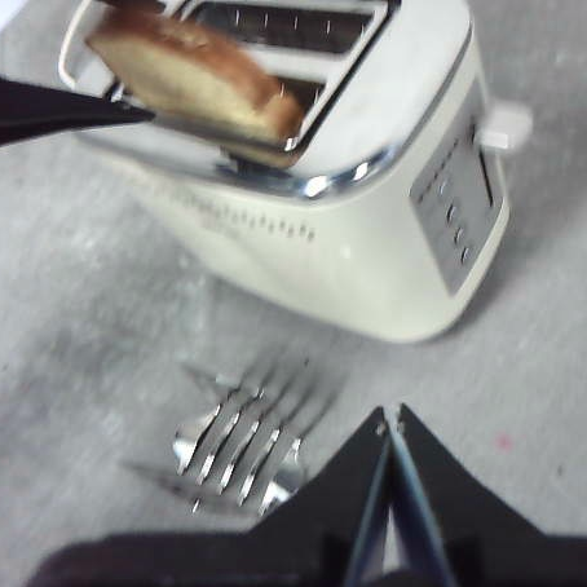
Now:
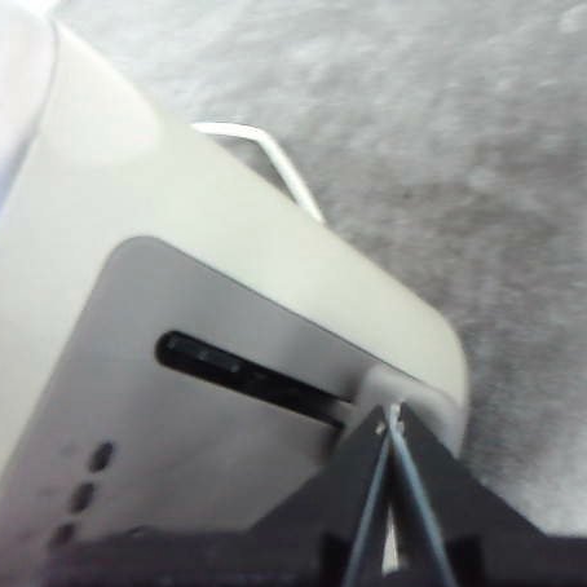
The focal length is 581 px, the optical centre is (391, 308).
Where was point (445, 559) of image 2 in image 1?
on the gripper
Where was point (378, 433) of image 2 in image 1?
on the gripper
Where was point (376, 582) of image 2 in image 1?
on the gripper
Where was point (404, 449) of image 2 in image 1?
on the gripper
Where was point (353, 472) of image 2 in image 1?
on the gripper
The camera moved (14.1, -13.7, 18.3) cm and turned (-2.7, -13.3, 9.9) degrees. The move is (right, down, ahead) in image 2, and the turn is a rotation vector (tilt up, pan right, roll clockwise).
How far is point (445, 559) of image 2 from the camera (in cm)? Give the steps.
In image 1: it moves with the camera, so can't triangulate
Depth by eye: about 7.4 cm
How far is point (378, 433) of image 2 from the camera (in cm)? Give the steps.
In image 1: it moves with the camera, so can't triangulate
Depth by eye: about 11.2 cm
